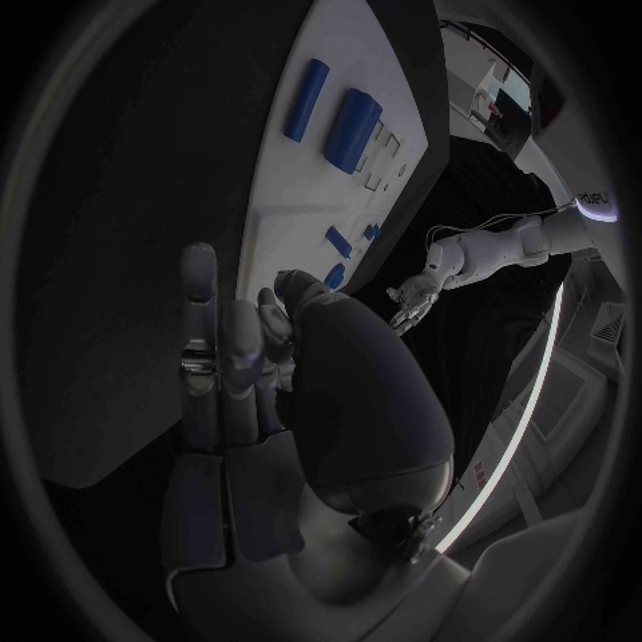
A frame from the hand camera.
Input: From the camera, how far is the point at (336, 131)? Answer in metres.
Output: 0.120 m, roughly.
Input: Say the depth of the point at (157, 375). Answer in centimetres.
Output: Estimated at 15.9 cm.
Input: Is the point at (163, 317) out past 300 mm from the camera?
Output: no
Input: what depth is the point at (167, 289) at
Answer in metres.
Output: It's about 0.119 m away.
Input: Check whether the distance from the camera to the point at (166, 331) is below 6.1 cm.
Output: no
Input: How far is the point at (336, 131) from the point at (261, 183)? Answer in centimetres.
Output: It comes to 7.3 cm.
